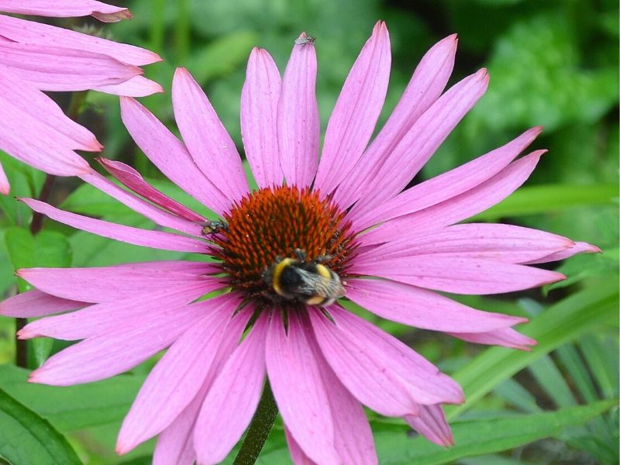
Prompt: real length of the drooping pink petal at pixel (473, 243)?
Response: Approximately 4.4 cm

Prompt: For my lab report, what is the width of the bumblebee at pixel (304, 280)?
Response: Approximately 0.9 cm

Prompt: Let me know the length of the bumblebee at pixel (304, 280).
Response: Approximately 1.7 cm

Prompt: Does the flower center disc measure wider than 1 cm across?
Response: Yes

Prompt: From the flower center disc at pixel (280, 235), how far is the drooping pink petal at pixel (473, 243)?
Response: Approximately 4.5 cm

